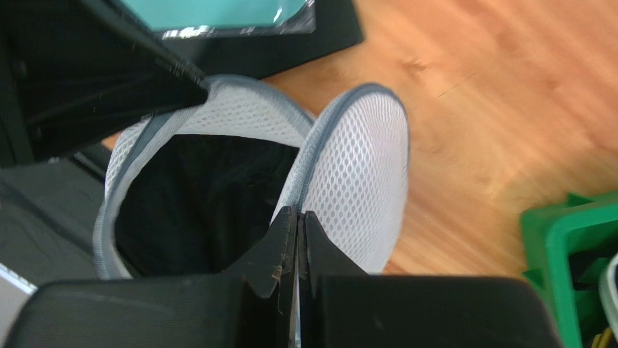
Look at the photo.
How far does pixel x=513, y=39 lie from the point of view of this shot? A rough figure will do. 28 cm.
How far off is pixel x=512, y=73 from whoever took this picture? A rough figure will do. 28 cm.
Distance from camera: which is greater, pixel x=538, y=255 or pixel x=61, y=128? Pixel x=538, y=255.
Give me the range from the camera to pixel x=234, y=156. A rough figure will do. 28 cm.
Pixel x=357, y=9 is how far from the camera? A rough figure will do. 28 cm.
